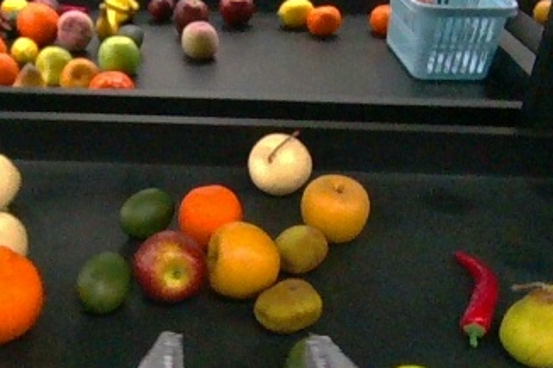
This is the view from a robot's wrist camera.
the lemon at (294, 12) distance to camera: 166.3 cm.
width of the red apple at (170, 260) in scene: 8.1 cm.
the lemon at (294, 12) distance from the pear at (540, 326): 117.5 cm.
